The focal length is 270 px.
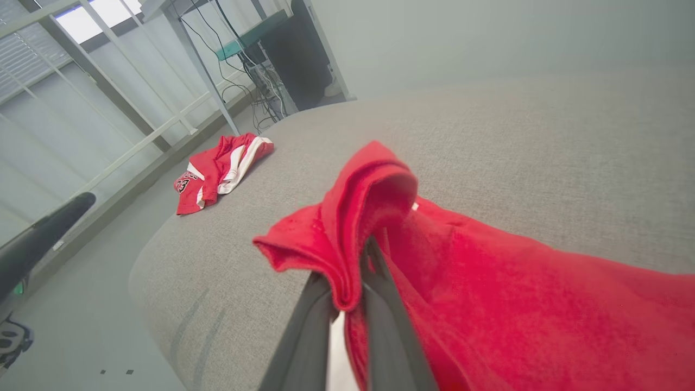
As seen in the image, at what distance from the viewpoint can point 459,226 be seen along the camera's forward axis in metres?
0.178

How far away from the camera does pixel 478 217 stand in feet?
0.656

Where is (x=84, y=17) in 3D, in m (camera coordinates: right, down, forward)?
(-1.708, -1.296, 1.625)

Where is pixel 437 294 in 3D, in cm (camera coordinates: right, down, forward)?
(5.3, 4.5, 15.5)

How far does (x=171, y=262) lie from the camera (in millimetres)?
379

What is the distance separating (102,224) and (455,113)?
2400 millimetres

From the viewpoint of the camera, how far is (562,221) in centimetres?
17.1

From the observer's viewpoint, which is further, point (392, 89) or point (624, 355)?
point (392, 89)

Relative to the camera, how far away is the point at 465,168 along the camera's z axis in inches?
9.51

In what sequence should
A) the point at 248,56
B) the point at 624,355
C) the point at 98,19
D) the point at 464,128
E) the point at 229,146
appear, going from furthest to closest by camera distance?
the point at 98,19
the point at 248,56
the point at 229,146
the point at 464,128
the point at 624,355

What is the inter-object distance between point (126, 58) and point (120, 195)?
0.988m

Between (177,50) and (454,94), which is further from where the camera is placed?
(177,50)

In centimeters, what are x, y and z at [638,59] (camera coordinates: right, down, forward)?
(52.6, -28.4, 44.9)

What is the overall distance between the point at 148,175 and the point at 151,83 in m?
0.696

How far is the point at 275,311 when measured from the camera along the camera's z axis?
9.22 inches

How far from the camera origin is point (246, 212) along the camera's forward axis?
1.179ft

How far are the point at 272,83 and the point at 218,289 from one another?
1.339m

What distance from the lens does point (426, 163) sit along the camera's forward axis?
0.880 ft

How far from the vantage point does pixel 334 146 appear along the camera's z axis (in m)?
0.382

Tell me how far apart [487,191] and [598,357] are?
13.0cm

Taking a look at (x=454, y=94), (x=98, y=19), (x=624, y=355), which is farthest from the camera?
(x=98, y=19)

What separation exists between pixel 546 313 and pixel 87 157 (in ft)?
8.506

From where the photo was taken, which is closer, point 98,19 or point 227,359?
point 227,359
